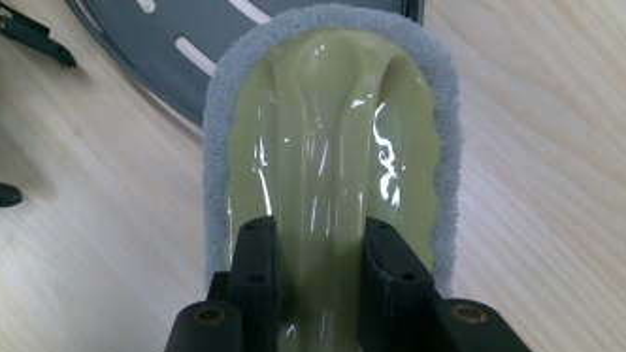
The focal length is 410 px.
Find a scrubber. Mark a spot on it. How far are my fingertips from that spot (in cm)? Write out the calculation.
Where the fingertips would meet: at (308, 249), depth ≈ 11.2 cm
Scrubber: at (334, 130), depth ≈ 9.6 cm
Forward = object depth - fingertip depth = 9.6 - 11.2 = -1.6 cm
Right of the fingertips ≈ 0.5 cm
Down from the fingertips ≈ -2.9 cm
Distance = sqrt(forward^2 + right^2 + down^2) = sqrt((-1.6)^2 + 0.5^2 + (-2.9)^2) = 3.3 cm
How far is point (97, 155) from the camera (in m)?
0.25
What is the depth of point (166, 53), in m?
0.24
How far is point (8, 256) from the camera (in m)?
0.27
